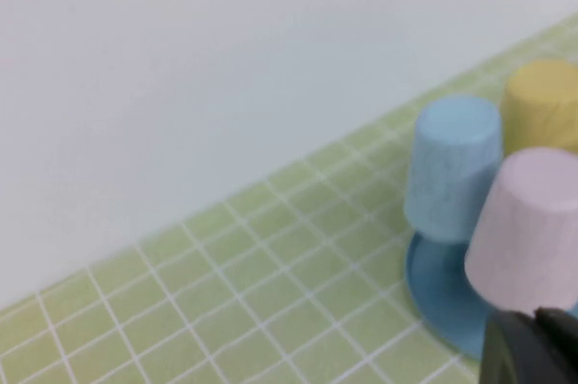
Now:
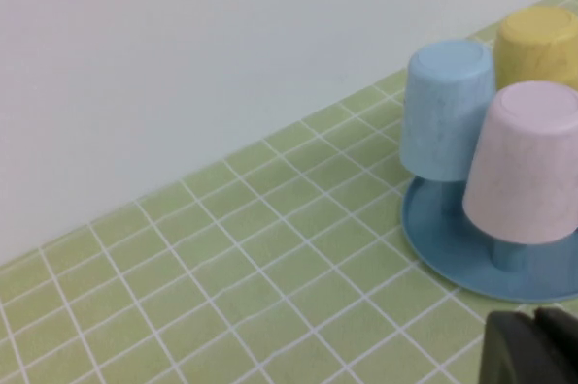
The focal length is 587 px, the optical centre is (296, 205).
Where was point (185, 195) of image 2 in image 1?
[185, 239]
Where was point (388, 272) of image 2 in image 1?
[391, 331]
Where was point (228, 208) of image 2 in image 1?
[229, 255]
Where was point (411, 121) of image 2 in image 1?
[416, 181]
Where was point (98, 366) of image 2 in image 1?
out of view
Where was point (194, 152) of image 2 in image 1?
[195, 194]
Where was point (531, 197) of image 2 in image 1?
[539, 270]
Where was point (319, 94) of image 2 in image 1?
[322, 132]
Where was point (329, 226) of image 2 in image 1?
[332, 277]
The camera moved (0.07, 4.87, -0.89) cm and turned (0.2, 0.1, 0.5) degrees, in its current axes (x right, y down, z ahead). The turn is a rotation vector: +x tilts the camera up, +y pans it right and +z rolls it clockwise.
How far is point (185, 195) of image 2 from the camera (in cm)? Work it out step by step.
Match in image 1: (185, 239)
Lens distortion: small
With the camera's turn undone = (185, 239) rotated by (-0.2, -0.1, -0.5) degrees = (184, 242)
Parallax in y = 242 - 195 = 47 px
Pixels from centre = 242 - 205 = 37 px
Depth = (focal length · move down - pixels from centre · move ahead) / parallax = (587 · 4.87 - 37 · (-0.89)) / 47 = (2858.69 - (-32.93)) / 47 = 2891.62 / 47 = 61.5 cm
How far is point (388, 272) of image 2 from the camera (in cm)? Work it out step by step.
Match in image 1: (391, 331)
Lens distortion: small
With the camera's turn undone = (391, 331) rotated by (-0.2, -0.1, -0.5) degrees = (391, 332)
Parallax in y = 332 - 272 = 60 px
Pixels from centre = 332 - 205 = 127 px
Depth = (focal length · move down - pixels from centre · move ahead) / parallax = (587 · 4.87 - 127 · (-0.89)) / 60 = (2858.69 - (-113.03)) / 60 = 2971.72 / 60 = 49.5 cm
